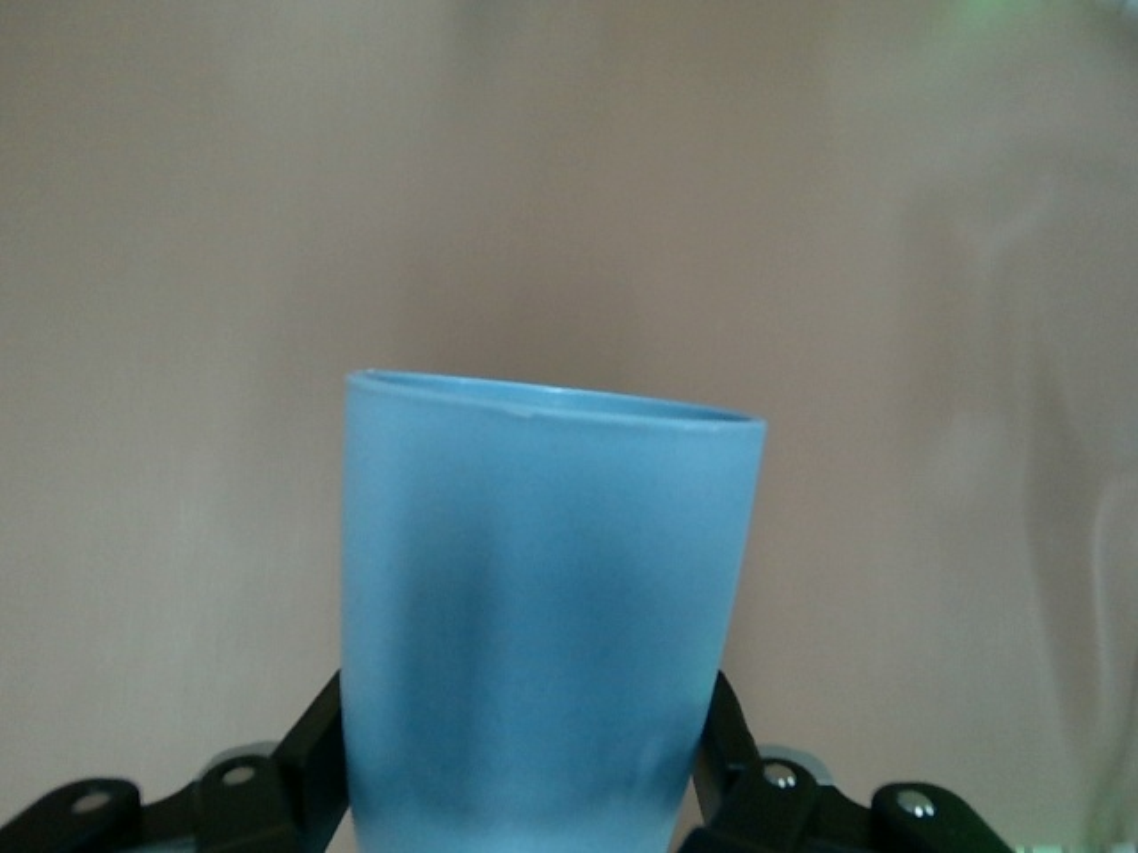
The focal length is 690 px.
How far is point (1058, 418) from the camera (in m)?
0.587
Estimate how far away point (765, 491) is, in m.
0.488
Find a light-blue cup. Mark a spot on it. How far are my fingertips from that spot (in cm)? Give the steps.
Where the fingertips would meet: at (531, 694), depth ~ 16.4 cm
Light-blue cup: at (546, 537), depth ~ 9.5 cm
Forward = object depth - fingertip depth = 9.5 - 16.4 = -6.9 cm
Right of the fingertips ~ 0.6 cm
Down from the fingertips ~ -4.8 cm
Total distance = sqrt(forward**2 + right**2 + down**2) = sqrt((-6.9)**2 + 0.6**2 + (-4.8)**2) = 8.4 cm
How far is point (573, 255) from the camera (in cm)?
47.2
